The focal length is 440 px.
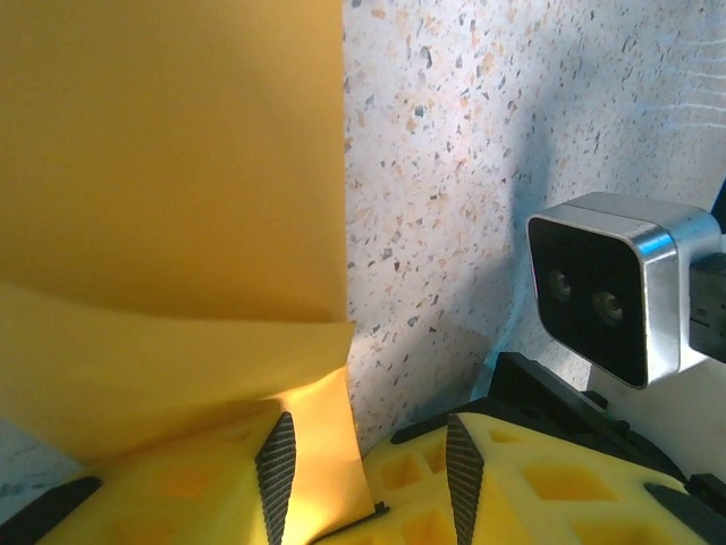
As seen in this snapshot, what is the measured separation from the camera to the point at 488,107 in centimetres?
11.1

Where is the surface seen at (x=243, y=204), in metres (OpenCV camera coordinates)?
(-0.019, -0.011, 0.071)

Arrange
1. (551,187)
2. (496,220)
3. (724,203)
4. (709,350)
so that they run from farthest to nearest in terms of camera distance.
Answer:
1. (724,203)
2. (551,187)
3. (496,220)
4. (709,350)

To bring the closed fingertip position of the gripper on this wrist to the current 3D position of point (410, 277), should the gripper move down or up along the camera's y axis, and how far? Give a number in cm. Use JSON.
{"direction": "up", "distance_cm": 3.3}

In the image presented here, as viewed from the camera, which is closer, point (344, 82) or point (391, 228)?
point (344, 82)

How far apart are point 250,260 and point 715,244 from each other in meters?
0.098

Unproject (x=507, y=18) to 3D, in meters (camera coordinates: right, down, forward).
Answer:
(0.034, -0.060, 0.104)

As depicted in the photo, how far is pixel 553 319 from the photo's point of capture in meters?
0.135

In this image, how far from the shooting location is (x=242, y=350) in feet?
0.259

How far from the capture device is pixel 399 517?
0.107 meters

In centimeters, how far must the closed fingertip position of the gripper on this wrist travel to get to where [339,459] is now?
1.7

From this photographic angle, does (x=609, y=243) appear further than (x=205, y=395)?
Yes

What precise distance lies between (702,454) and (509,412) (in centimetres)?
4.9

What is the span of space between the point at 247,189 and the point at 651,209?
3.80 inches

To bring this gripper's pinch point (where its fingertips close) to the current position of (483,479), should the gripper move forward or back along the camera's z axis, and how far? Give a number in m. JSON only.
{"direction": "back", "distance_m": 0.027}

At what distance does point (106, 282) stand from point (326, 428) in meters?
0.060

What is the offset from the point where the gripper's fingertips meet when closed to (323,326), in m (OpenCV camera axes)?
(-0.010, -0.023, 0.000)

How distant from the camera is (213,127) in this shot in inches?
2.53

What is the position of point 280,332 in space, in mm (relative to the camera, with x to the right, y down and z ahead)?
(-16, 12, 85)

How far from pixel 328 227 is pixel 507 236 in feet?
0.260

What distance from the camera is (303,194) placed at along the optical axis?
0.259 ft

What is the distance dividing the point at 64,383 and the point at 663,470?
14.2cm

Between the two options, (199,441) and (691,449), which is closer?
(199,441)

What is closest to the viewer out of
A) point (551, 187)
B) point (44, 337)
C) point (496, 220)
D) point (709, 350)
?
point (44, 337)

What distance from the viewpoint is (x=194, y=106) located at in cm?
6.1

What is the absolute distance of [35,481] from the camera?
0.064m

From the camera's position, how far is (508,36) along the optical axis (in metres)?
0.107
